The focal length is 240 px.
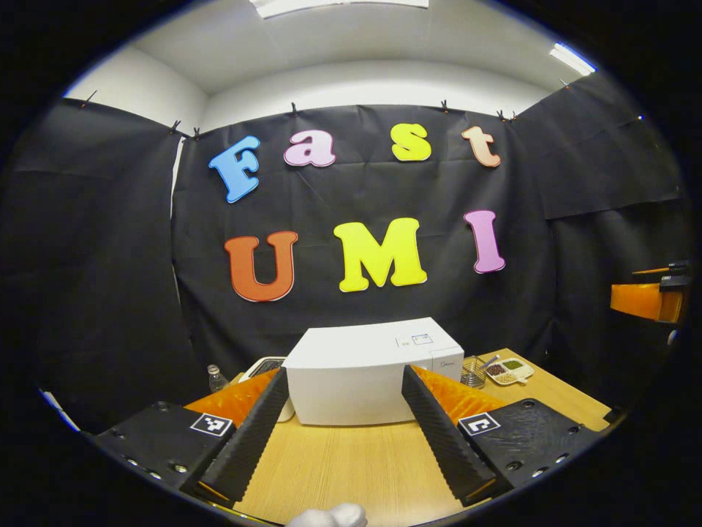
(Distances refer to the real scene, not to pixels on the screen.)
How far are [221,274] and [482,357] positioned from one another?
1078 mm

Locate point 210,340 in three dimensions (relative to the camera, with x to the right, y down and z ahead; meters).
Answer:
(-0.596, 0.369, 0.815)

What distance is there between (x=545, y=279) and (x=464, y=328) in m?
0.493

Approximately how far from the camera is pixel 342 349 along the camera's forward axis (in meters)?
0.507

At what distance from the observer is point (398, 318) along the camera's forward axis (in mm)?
861

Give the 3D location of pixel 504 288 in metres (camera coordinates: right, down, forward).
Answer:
(0.658, 0.116, 0.844)

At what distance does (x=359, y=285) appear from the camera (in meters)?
0.871

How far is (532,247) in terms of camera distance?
2.699 feet

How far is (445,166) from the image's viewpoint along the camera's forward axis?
2.934ft

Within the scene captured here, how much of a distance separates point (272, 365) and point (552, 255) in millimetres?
1253

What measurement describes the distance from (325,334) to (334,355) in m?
0.146

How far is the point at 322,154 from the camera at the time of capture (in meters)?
0.888

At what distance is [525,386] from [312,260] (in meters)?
0.888

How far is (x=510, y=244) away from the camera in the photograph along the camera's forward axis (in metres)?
0.849

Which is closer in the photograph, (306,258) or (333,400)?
(333,400)

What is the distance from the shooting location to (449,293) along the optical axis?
0.861 m

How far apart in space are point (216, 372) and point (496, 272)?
106.2 centimetres

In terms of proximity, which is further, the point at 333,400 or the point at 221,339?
the point at 221,339

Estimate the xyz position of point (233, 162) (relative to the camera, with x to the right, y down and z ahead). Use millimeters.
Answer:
(-521, -510, 857)

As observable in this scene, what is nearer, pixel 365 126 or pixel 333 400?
pixel 333 400

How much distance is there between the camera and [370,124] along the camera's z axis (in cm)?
89.4
